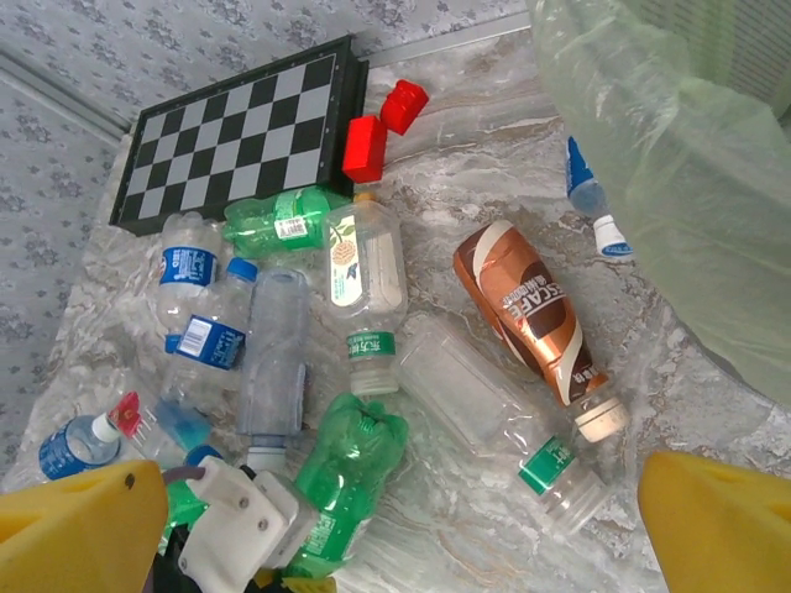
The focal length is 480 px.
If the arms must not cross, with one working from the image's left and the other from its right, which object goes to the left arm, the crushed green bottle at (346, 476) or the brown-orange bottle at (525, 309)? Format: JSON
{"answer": "the crushed green bottle"}

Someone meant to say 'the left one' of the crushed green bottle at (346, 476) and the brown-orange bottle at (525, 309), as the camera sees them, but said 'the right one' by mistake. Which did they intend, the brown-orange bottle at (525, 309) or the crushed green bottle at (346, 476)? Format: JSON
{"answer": "the crushed green bottle"}

